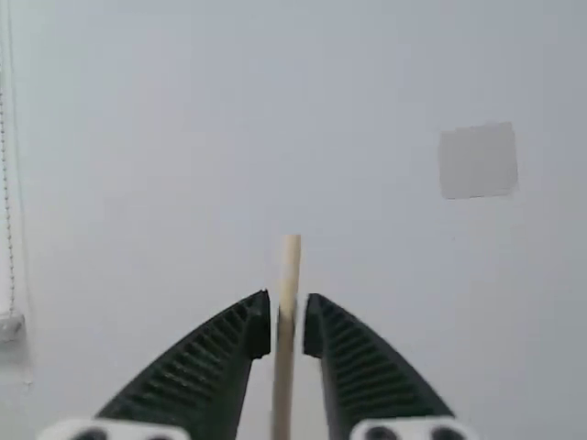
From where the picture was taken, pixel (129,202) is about 43.6cm away.
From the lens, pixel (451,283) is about 32.9cm away.
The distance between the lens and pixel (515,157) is 30.5cm.
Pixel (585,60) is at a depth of 28.4cm.
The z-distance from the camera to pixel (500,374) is 31.7cm.
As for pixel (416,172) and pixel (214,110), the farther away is pixel (214,110).
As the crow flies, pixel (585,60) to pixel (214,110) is 29.6cm.
